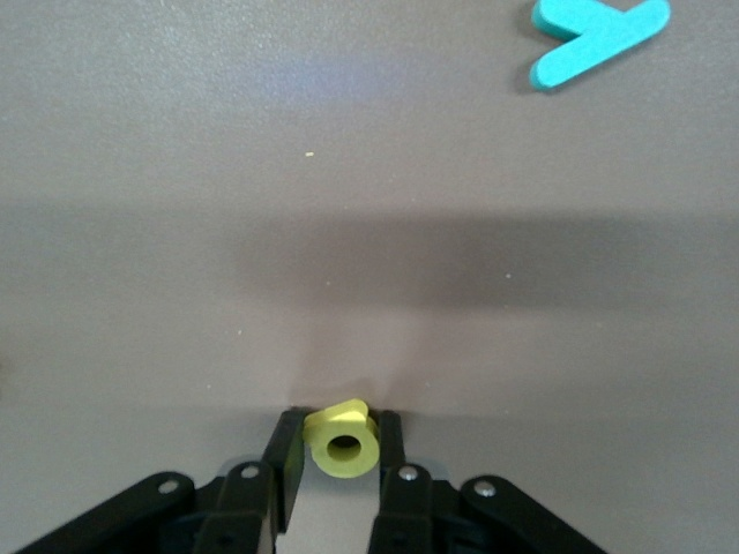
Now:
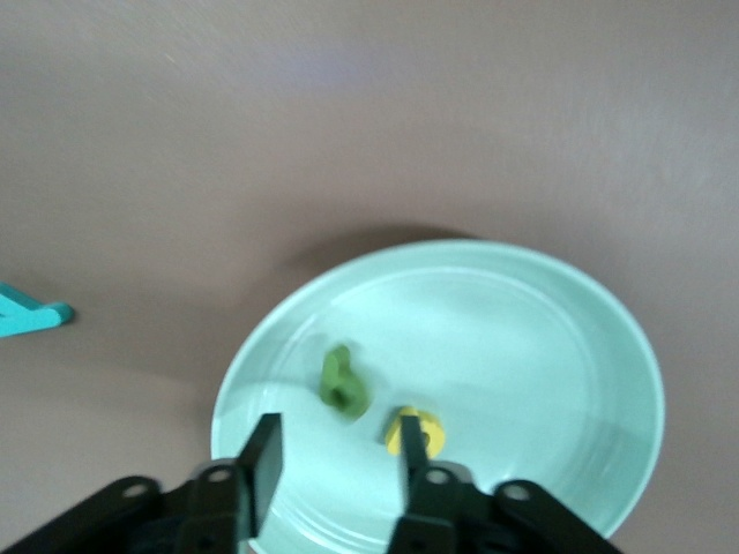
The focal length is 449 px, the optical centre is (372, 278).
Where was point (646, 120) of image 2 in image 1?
out of view
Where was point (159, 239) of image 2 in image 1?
out of view
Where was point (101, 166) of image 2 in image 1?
out of view
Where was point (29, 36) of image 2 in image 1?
out of view
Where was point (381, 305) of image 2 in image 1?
out of view
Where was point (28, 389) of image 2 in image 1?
[576, 189]
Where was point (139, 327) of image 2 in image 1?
out of view
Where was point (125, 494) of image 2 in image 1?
on the gripper
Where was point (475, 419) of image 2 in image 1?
out of view
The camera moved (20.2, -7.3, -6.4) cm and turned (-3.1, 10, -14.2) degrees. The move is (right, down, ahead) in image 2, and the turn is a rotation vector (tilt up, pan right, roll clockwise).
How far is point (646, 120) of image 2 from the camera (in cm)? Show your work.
Match in image 1: out of view, so can't triangulate
Estimated depth ≈ 18.0 cm
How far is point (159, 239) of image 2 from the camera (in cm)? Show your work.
Match in image 1: out of view, so can't triangulate
Estimated depth ≈ 18.6 cm
